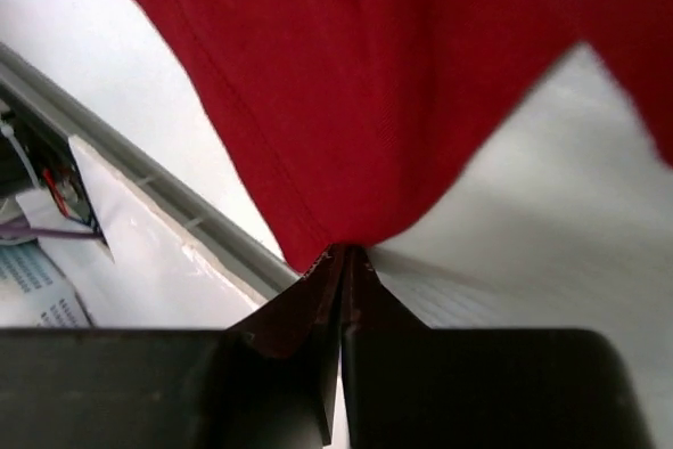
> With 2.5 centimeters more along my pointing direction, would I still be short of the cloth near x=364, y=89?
no
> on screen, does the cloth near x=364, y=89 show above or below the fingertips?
above
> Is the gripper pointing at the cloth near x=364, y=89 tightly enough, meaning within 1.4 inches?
no
